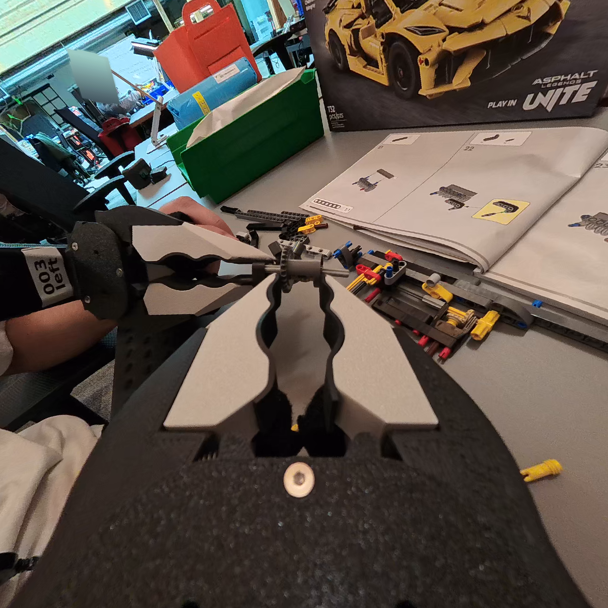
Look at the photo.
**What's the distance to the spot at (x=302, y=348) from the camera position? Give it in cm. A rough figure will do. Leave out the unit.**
23

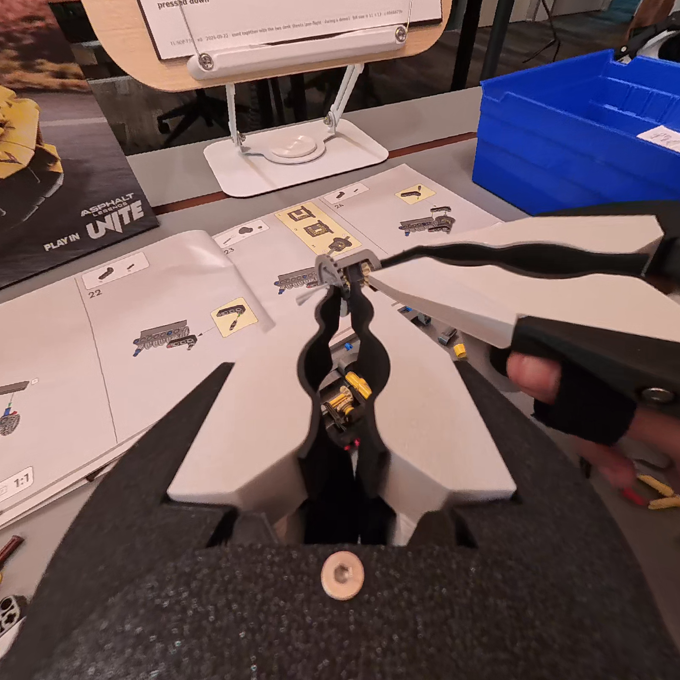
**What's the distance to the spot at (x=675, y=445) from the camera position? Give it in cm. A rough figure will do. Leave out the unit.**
10

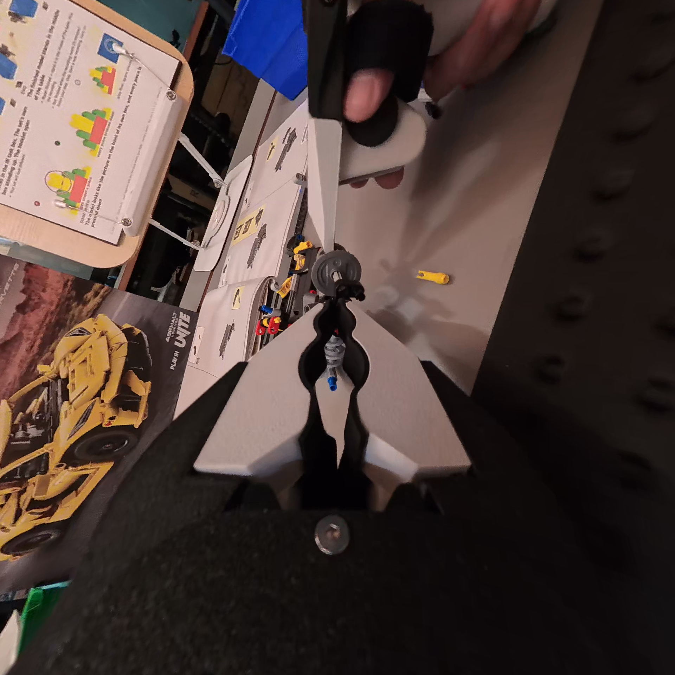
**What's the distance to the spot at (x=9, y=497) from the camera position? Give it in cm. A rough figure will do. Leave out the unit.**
33

